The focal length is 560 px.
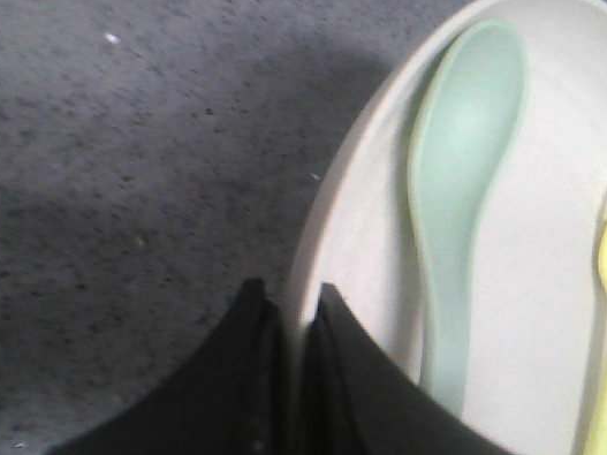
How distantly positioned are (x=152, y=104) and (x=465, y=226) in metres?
0.131

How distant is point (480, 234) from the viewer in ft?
0.622

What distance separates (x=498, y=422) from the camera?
7.67 inches

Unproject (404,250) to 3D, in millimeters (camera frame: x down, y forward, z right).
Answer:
(7, 168, 30)

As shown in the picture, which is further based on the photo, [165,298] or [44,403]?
[165,298]

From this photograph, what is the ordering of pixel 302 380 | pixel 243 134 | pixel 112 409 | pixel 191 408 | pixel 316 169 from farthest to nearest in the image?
pixel 316 169 → pixel 243 134 → pixel 112 409 → pixel 302 380 → pixel 191 408

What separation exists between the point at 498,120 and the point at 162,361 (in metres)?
0.147

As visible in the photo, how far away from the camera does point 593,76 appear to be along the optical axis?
205 mm

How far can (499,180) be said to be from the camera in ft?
0.634

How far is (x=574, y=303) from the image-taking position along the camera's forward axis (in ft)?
0.718

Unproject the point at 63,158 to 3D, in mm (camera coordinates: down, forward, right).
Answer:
(-25, 203, -87)

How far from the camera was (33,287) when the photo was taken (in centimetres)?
19.3

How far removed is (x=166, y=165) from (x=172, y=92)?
31 mm

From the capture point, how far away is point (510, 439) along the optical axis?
0.198 m

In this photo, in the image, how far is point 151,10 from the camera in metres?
0.231

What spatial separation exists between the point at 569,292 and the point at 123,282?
0.547 ft

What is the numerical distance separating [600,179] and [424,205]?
0.099 metres

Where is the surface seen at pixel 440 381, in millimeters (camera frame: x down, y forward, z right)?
(46, 174, 41)

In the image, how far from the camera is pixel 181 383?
80 mm

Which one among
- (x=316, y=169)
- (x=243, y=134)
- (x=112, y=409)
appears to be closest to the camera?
(x=112, y=409)

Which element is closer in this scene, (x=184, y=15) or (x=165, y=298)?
(x=165, y=298)

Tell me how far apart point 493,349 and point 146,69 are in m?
0.168

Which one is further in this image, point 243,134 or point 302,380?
point 243,134
